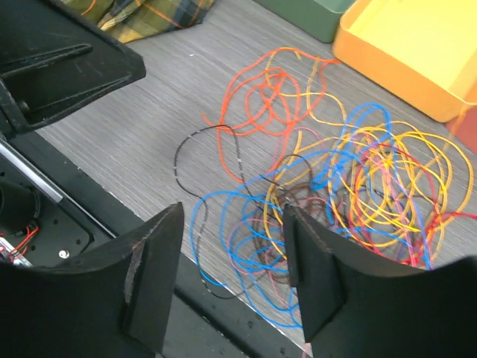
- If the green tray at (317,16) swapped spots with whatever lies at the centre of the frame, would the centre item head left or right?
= right
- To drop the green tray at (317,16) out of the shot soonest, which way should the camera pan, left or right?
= left
